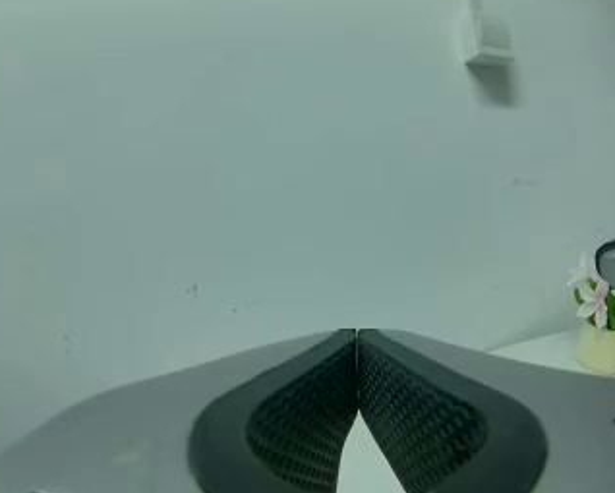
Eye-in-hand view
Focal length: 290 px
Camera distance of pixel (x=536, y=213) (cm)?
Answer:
45.1
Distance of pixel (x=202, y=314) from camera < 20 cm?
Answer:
no
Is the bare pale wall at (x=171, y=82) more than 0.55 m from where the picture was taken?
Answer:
no
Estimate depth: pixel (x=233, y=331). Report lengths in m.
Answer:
0.437
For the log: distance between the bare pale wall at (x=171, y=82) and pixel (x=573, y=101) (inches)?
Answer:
30.5
